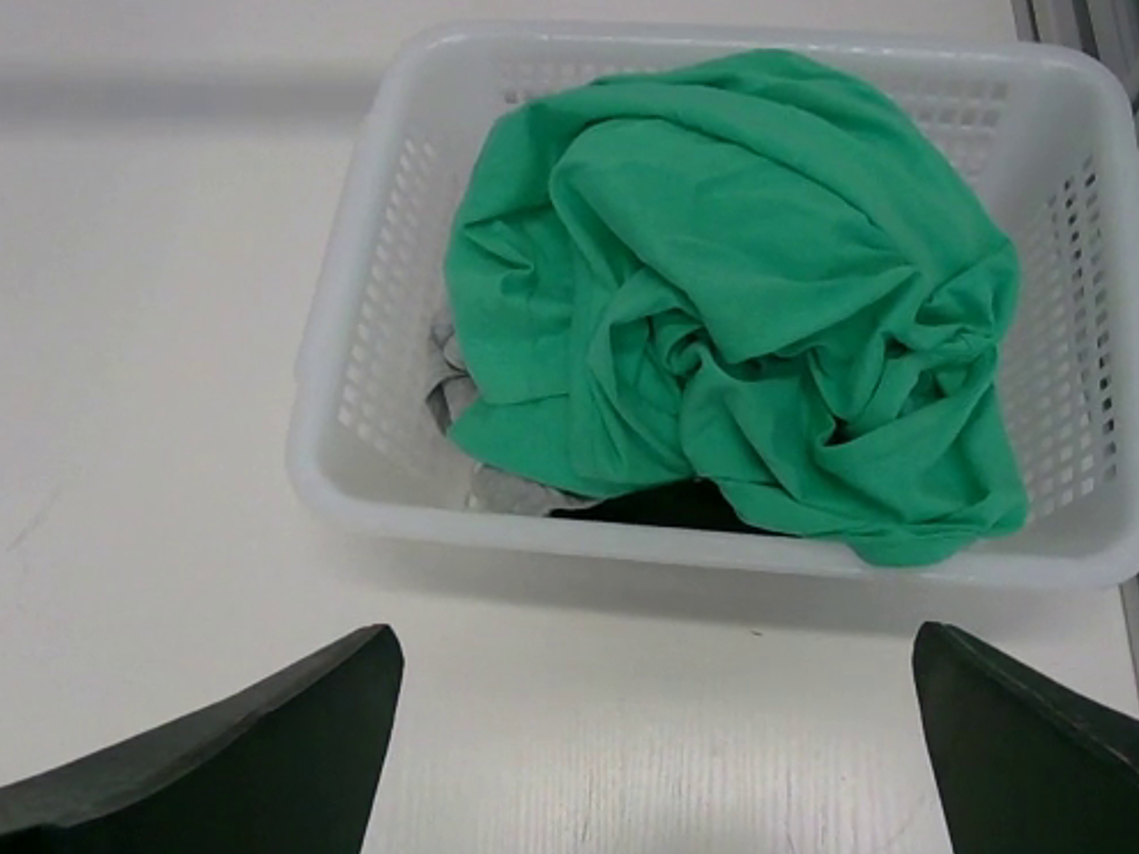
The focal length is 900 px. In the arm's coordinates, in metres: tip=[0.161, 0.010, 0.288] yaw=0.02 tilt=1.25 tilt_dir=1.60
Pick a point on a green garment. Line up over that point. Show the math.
Green garment: pixel (728, 275)
Spot straight below the gripper: (681, 794)
Offset right in the image ≈ 0.021 m
Offset up in the image ≈ 0.167 m
Image right, in the arm's axes = (cos(yaw), sin(yaw)) = (cos(0.02), sin(0.02)) = (1.000, 0.020)
Image up, in the arm's axes = (-sin(yaw), cos(yaw)) = (-0.020, 1.000)
Move = offset right · image right + offset up · image up = 0.021 · (1.000, 0.020) + 0.167 · (-0.020, 1.000) = (0.018, 0.167) m
Goal = tip + move = (0.161, 0.010) + (0.018, 0.167) = (0.179, 0.177) m
Length of the move = √(0.018² + 0.167²) = 0.168 m
Lined up before the move (within 0.02 m)? 0.168 ≥ 0.02, so no
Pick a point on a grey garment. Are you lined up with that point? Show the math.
Grey garment: pixel (498, 491)
Spot straight below the gripper: (681, 794)
Offset right in the image ≈ -0.075 m
Offset up in the image ≈ 0.117 m
Image right, in the arm's axes = (cos(yaw), sin(yaw)) = (cos(0.02), sin(0.02)) = (1.000, 0.020)
Image up, in the arm's axes = (-sin(yaw), cos(yaw)) = (-0.020, 1.000)
Move = offset right · image right + offset up · image up = -0.075 · (1.000, 0.020) + 0.117 · (-0.020, 1.000) = (-0.077, 0.116) m
Goal = tip + move = (0.161, 0.010) + (-0.077, 0.116) = (0.084, 0.126) m
Length of the move = √((-0.077)² + 0.116²) = 0.139 m
Lined up (within 0.02 m)? 0.139 ≥ 0.02, so no
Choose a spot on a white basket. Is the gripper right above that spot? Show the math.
White basket: pixel (1029, 118)
Spot straight below the gripper: (681, 794)
Offset right in the image ≈ 0.173 m
Offset up in the image ≈ 0.307 m
Image right, in the arm's axes = (cos(yaw), sin(yaw)) = (cos(0.02), sin(0.02)) = (1.000, 0.020)
Image up, in the arm's axes = (-sin(yaw), cos(yaw)) = (-0.020, 1.000)
Move = offset right · image right + offset up · image up = 0.173 · (1.000, 0.020) + 0.307 · (-0.020, 1.000) = (0.167, 0.310) m
Goal = tip + move = (0.161, 0.010) + (0.167, 0.310) = (0.328, 0.320) m
Length of the move = √(0.167² + 0.310²) = 0.352 m
Lined up (within 0.02 m)? 0.352 ≥ 0.02, so no
